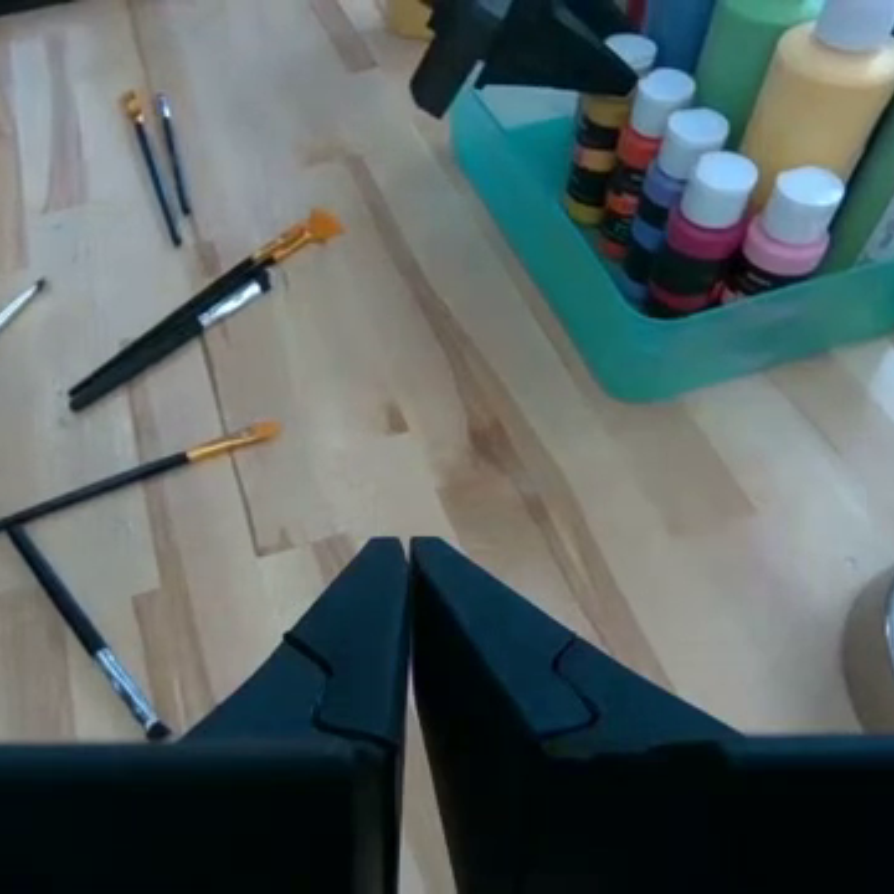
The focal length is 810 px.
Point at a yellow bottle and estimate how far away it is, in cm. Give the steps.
Pixel: (838, 63)
Edges: (765, 78), (876, 120)
Size in the image = √((876 - 765)² + (120 - 78)²) = 119 px
Physical size ≈ 4.7 cm
Depth = focal length × physical size / size in the image = 810 × 4.7 / 119 = 32.0 cm
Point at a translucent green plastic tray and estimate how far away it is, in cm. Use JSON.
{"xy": [656, 358], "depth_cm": 36.2}
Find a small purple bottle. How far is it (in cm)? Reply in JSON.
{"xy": [694, 127], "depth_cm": 36.0}
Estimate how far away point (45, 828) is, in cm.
3.4
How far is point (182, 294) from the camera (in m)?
0.459
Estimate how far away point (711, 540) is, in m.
0.349
